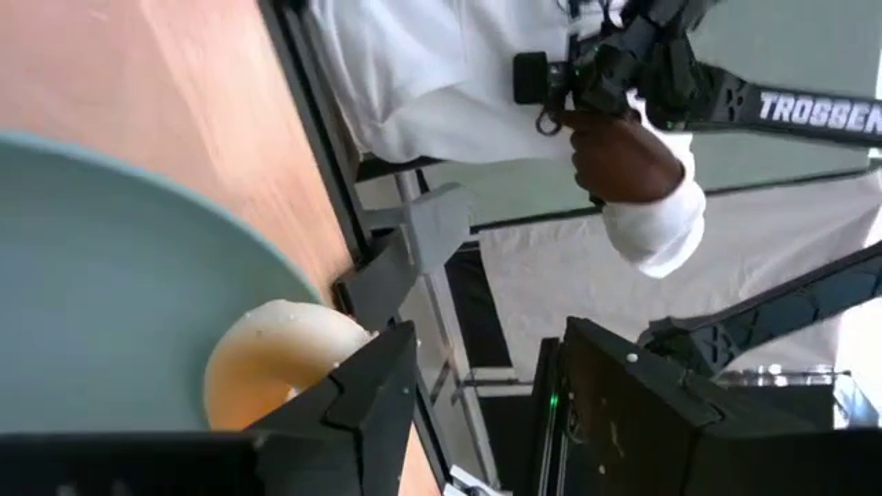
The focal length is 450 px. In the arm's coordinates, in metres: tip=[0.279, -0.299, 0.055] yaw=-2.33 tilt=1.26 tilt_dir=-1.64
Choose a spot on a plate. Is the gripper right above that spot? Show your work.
Plate: at (124, 303)
Where the gripper would land: (289, 341)
Error right in the picture ≈ -0.048 m
Error up in the picture ≈ 0.003 m
Picture right, in the arm's axes = (cos(yaw), sin(yaw)) = (cos(-2.33), sin(-2.33)) = (-0.688, -0.725)
Picture up, in the arm's axes = (-sin(yaw), cos(yaw)) = (0.725, -0.688)
Move = error right * picture right + error up * picture up = -0.048 * (-0.688, -0.725) + 0.003 * (0.725, -0.688) = (0.035, 0.033) m
New position = tip + move = (0.279, -0.299) + (0.035, 0.033) = (0.314, -0.266) m
Length of the move = sqrt(0.035^2 + 0.033^2) = 0.048 m
Lined up (within 0.02 m)? 0.048 >= 0.02, so no
